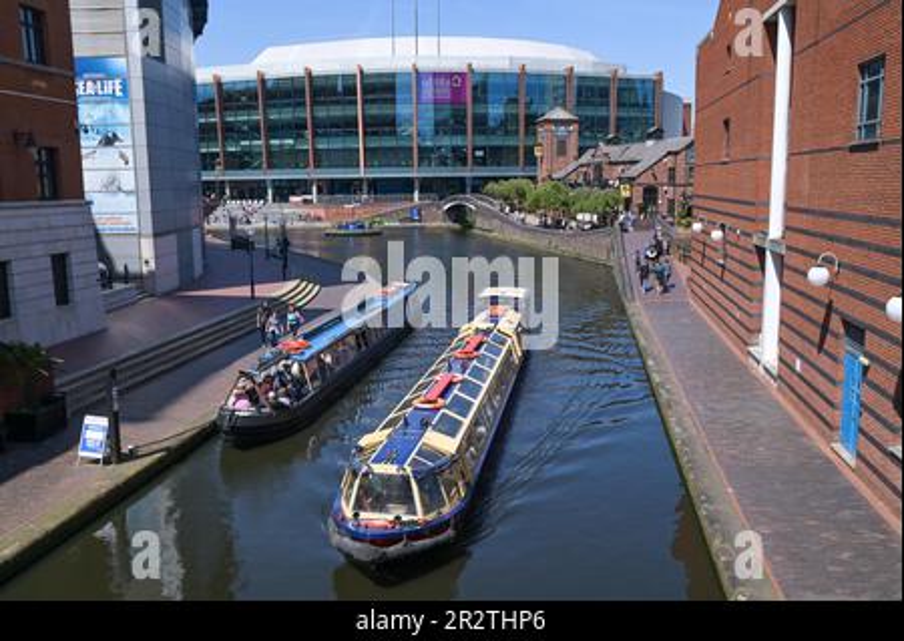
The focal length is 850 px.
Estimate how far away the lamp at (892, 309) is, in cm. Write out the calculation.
Edge pixels: (898, 295), (898, 323)
Real size ≈ 34.9 cm
Size in pixels = 323 − 295 = 28 px
Depth = focal length × real size ÷ size in pixels = 850 × 34.9 ÷ 28 = 1059.5 cm
